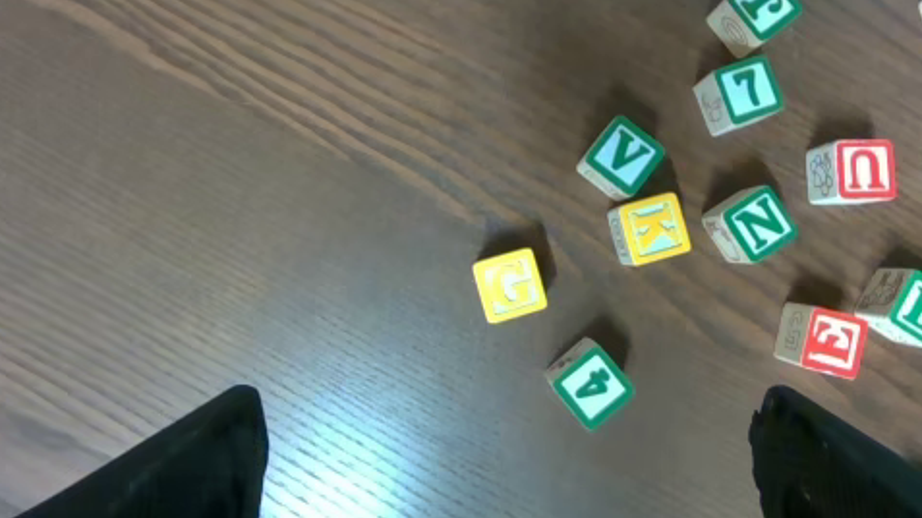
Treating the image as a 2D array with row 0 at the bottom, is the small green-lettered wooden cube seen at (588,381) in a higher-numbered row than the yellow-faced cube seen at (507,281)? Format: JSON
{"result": "no"}

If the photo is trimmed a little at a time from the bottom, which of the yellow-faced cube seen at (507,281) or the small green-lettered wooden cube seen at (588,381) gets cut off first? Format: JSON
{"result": "the small green-lettered wooden cube"}

